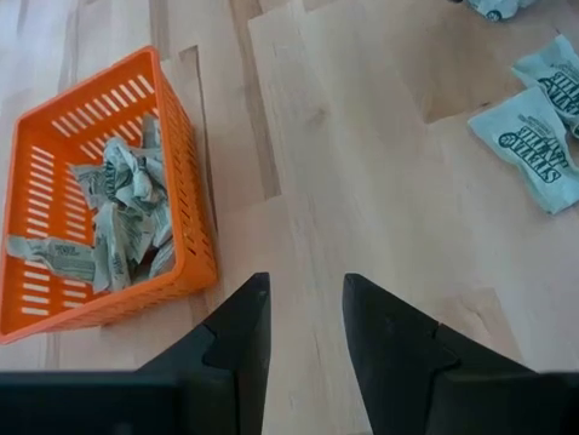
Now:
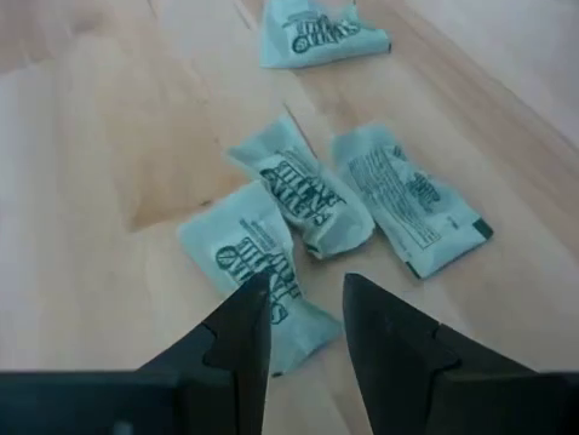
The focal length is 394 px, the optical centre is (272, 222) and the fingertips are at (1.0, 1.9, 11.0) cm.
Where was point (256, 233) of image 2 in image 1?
[533, 124]
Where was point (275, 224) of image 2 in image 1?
[550, 118]
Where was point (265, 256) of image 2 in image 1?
[542, 139]
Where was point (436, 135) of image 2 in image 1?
out of view
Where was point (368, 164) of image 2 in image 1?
out of view
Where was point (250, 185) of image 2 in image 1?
[528, 90]
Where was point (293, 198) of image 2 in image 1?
[565, 99]
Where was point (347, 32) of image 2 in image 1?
out of view
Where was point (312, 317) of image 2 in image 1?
[577, 180]
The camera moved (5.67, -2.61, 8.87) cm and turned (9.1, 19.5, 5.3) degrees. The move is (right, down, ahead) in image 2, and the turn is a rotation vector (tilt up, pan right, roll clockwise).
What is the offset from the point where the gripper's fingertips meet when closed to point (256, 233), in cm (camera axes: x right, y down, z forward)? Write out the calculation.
Match in image 1: (533, 124)
Lens distortion: small
Corrected for the turn = (533, 124) rotated by (-9.1, -19.5, -5.3) degrees = (361, 184)
Shift in x = 361 - 256 = 105 px
Pixels from centre = 361 - 272 = 89 px
Depth = (focal length · move right - pixels from centre · move ahead) / shift = (394 · 5.67 - 89 · 8.87) / 105 = (2233.98 - 789.43) / 105 = 1444.55 / 105 = 13.8 cm
Right of the camera = (x - centre x) · depth / focal length = (256 - 272) · 13.8 / 394 = -0.6 cm
Down from the camera = (y - centre y) · depth / focal length = (233 - 222) · 13.8 / 394 = 0.4 cm
From the fingertips = (right, down, depth) - fingertips = (-0.6, 0.4, 13.8) - (1.0, 1.9, 11.0) = (-1.6, -1.5, 2.8) cm
Between the fingers? no
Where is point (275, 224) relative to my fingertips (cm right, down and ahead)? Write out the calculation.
Match in image 1: (550, 118)
Lens distortion: small
Corrected for the turn = (550, 118) rotated by (-9.1, -19.5, -5.3) degrees = (372, 178)
Shift in x = 372 - 275 = 97 px
Pixels from centre = 372 - 272 = 100 px
Depth = (focal length · move right - pixels from centre · move ahead) / shift = (394 · 5.67 - 100 · 8.87) / 97 = (2233.98 - 887) / 97 = 1346.98 / 97 = 13.9 cm
Right of the camera = (x - centre x) · depth / focal length = (275 - 272) · 13.9 / 394 = 0.1 cm
Down from the camera = (y - centre y) · depth / focal length = (224 - 222) · 13.9 / 394 = 0.1 cm
From the fingertips = (right, down, depth) - fingertips = (0.1, 0.1, 13.9) - (1.0, 1.9, 11.0) = (-0.9, -1.8, 2.9) cm
Between the fingers? no
